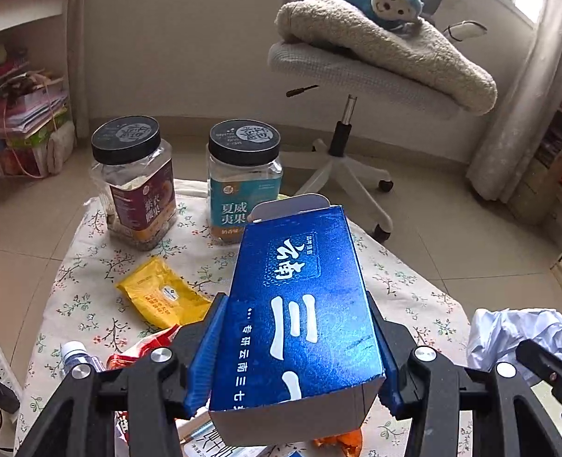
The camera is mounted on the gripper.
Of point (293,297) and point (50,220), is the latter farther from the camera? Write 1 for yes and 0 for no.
1
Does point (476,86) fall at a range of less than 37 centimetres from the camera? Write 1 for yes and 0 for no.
0
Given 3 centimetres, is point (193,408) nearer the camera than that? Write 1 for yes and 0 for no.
0
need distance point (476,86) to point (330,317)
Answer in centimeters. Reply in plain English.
roughly 68.7 centimetres
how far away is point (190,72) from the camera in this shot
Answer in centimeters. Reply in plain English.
It's about 103.8 centimetres away.
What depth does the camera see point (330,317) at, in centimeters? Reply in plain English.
It's about 9.7 centimetres away.
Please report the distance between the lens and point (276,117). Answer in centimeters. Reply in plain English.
122.9 centimetres or so.
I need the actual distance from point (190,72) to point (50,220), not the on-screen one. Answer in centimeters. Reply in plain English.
Looks like 79.7 centimetres.
